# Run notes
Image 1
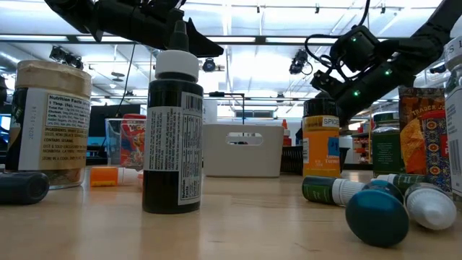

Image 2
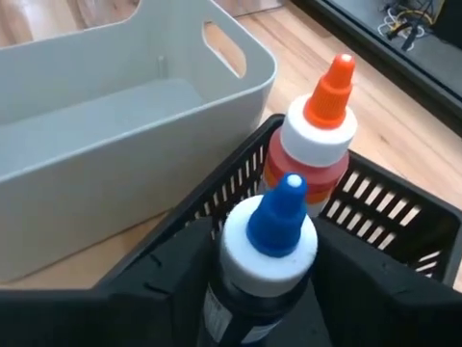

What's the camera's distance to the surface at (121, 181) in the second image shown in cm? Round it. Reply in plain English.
Maybe 15 cm.
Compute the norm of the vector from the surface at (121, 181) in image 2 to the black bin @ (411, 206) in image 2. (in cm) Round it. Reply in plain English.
Estimated: 14 cm.
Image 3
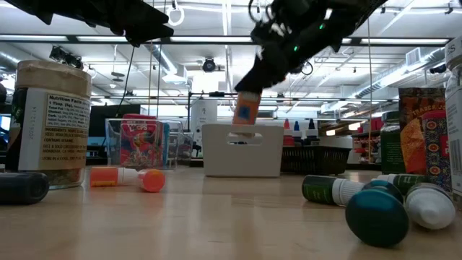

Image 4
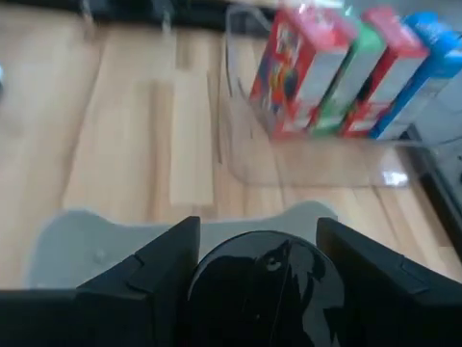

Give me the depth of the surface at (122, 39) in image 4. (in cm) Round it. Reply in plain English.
I'd say 43 cm.
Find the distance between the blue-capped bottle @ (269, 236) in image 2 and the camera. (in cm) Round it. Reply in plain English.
Maybe 8 cm.
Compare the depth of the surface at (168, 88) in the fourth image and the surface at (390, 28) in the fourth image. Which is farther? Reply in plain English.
My answer is the surface at (168, 88) in the fourth image.
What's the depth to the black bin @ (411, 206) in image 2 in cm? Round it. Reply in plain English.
15 cm, roughly.
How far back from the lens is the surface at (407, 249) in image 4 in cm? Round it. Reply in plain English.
31 cm or so.
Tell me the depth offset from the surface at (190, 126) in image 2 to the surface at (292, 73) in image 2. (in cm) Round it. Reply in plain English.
Looks like 15 cm.
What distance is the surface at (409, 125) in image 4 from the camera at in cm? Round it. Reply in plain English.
Close to 39 cm.
